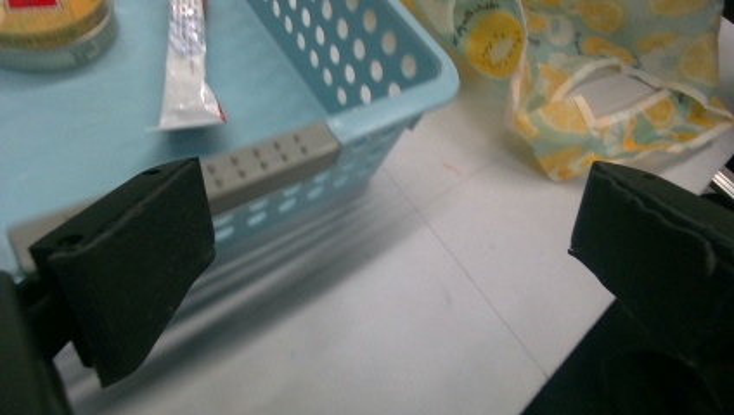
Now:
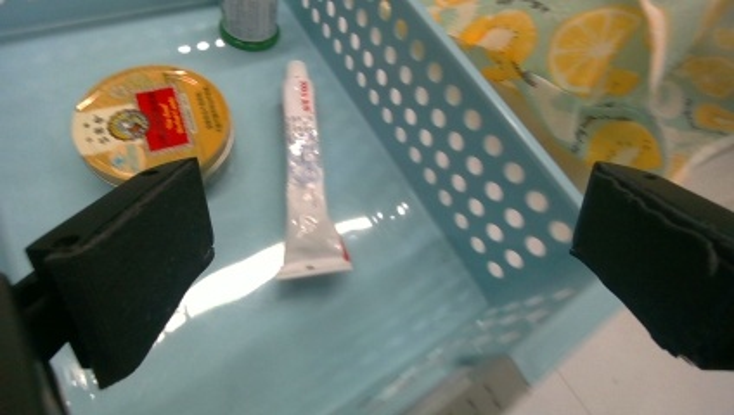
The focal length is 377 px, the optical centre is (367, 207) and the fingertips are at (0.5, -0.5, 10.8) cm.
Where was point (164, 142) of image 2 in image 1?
[27, 2]
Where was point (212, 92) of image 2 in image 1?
out of view
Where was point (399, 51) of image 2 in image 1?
out of view
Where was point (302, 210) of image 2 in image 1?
[181, 80]
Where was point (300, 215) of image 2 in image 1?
[179, 86]
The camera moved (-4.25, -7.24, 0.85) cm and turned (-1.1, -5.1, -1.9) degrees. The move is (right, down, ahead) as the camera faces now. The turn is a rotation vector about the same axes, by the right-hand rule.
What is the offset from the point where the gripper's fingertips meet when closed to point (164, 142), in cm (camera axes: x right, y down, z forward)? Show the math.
In image 1: (27, 2)
Lens distortion: small
Corrected for the turn = (27, 2) rotated by (1.1, 5.1, 1.9) degrees = (87, -3)
Shift in y = -3 - 142 = -145 px
Pixels from centre = -3 - 207 = -210 px
Depth = (focal length * move down - pixels from centre * move ahead) / shift = (377 * (-7.24) - (-210) * 0.85) / (-145) = (-2729.48 - (-178.5)) / (-145) = -2550.98 / (-145) = 17.6 cm
Right of the camera = (x - centre x) * depth / focal length = (164 - 367) * 17.6 / 377 = -9.5 cm
Down from the camera = (y - centre y) * depth / focal length = (142 - 207) * 17.6 / 377 = -3.0 cm
From the fingertips = (right, down, depth) - fingertips = (-9.5, -3.0, 17.6) - (0.5, -0.5, 10.8) = (-10.0, -2.5, 6.8) cm
Would closing now pinch that exact spot? no
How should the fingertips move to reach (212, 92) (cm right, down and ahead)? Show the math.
In image 1: out of view, so can't triangulate
Depth by eye: about 19.3 cm
Right of the camera = (x - centre x) * depth / focal length = (212 - 367) * 19.3 / 377 = -7.9 cm
Down from the camera = (y - centre y) * depth / focal length = (92 - 207) * 19.3 / 377 = -5.9 cm
From the fingertips = (right, down, depth) - fingertips = (-7.9, -5.9, 19.3) - (0.5, -0.5, 10.8) = (-8.4, -5.4, 8.5) cm
Would closing now pinch that exact spot? no
